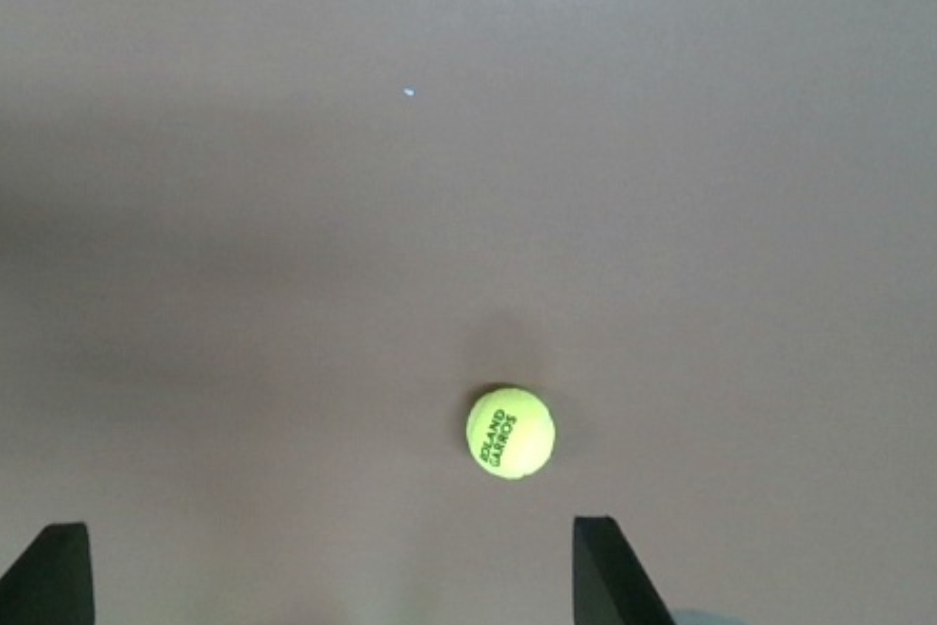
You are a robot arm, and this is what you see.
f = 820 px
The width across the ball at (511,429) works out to 2.6in.
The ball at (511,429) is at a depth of 24.3in.
